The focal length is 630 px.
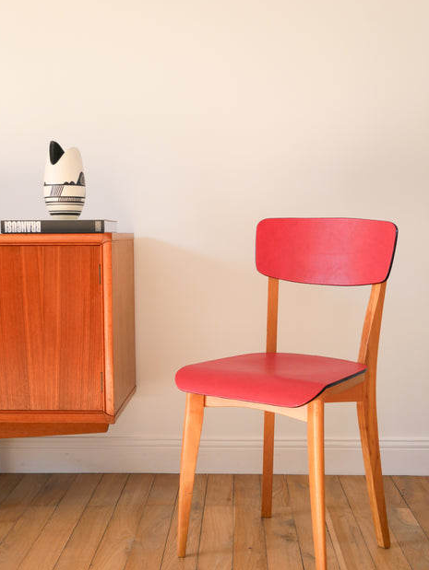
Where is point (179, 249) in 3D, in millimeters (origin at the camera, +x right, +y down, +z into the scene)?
(-119, -122, 2143)

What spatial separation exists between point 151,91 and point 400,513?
1.53 meters

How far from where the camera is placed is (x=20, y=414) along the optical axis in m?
1.80

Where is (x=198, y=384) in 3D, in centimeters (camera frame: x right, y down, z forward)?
(-4, 24, 152)

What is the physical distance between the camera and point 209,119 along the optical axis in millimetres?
2095

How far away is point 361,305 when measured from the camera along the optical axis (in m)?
2.14

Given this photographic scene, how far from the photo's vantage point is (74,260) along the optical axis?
1.75 meters

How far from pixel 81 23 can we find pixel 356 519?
1770mm

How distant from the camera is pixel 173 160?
6.94ft

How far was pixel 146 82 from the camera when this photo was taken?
2.09 m

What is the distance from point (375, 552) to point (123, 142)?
4.79 ft

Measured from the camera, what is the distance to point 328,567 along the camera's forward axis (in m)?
1.54

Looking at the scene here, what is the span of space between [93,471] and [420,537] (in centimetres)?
109

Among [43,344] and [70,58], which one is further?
[70,58]

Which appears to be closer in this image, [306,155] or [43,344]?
[43,344]

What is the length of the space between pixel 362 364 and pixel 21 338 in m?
0.94

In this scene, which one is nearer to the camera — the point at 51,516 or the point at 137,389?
the point at 51,516

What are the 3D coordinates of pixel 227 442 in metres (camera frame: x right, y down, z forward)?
(0.04, 0.55, 2.17)

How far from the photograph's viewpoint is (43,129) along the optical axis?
83.5 inches

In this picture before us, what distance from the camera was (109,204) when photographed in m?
2.14

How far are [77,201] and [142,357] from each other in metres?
0.60
